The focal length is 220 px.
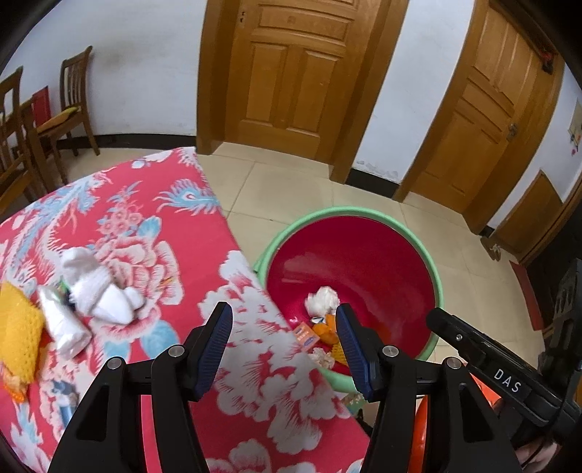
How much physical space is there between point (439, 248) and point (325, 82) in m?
1.24

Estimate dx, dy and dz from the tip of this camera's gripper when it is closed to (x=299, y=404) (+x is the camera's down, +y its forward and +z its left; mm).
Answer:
(82, 9, -11)

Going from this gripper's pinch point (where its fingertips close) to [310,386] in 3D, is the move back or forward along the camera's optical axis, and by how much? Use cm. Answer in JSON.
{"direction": "forward", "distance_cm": 1.9}

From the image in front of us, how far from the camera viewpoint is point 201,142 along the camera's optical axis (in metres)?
1.26

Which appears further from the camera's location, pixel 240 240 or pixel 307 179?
pixel 307 179

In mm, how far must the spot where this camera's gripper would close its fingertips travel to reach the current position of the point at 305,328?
314

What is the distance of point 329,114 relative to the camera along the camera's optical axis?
1.22 meters

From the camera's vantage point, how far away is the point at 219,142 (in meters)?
1.40

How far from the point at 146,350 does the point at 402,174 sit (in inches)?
59.02

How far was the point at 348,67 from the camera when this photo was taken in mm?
958

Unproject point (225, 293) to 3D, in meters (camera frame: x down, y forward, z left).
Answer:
(0.038, 0.189, 0.052)

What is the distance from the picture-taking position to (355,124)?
1.06m

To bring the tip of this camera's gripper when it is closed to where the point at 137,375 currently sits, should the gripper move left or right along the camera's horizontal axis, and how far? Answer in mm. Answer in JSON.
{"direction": "left", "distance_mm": 55}

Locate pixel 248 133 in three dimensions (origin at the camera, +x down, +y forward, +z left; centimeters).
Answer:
(-79.7, 138.9, 25.8)

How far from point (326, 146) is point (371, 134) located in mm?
379

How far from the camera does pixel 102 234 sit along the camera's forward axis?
19.6 cm

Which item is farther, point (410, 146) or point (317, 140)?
point (317, 140)

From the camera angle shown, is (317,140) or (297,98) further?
(317,140)

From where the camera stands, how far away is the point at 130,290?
153 millimetres

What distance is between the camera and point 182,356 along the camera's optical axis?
69 mm

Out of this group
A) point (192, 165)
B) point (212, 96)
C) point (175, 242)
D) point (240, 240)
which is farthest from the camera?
point (212, 96)

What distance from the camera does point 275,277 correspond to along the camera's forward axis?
1.038 feet

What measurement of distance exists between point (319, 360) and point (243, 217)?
2.585ft

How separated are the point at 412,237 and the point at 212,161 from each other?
131.0 cm

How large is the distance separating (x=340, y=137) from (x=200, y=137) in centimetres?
88.9

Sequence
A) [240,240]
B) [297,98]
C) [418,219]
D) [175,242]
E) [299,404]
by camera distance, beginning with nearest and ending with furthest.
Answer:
[299,404]
[175,242]
[240,240]
[297,98]
[418,219]

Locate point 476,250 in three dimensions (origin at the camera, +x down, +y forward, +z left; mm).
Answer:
(8, 1292, -1496)
